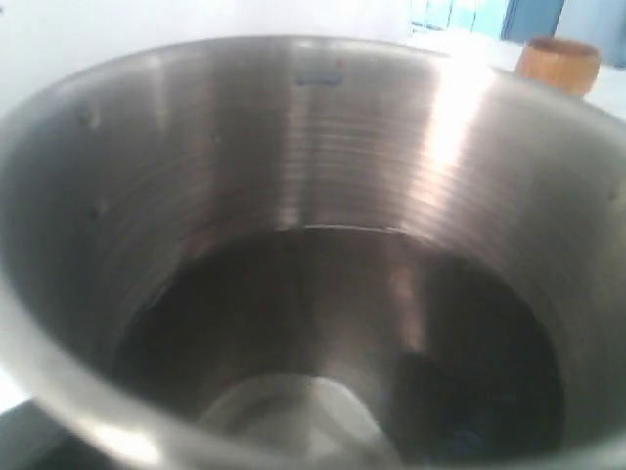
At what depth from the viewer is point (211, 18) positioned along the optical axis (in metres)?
0.55

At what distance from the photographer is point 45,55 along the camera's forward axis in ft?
1.46

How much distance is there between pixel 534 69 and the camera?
1.478 ft

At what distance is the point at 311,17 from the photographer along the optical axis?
691mm

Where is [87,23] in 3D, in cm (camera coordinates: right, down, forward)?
(-21.0, -17.7, 45.6)

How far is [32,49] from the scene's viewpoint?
1.423 feet

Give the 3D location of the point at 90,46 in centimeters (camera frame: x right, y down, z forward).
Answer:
(-21.3, -16.0, 46.8)

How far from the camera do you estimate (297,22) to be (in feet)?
2.21

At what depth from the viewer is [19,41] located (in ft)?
1.39

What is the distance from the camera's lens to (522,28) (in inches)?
84.42

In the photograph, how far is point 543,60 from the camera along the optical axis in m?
0.44
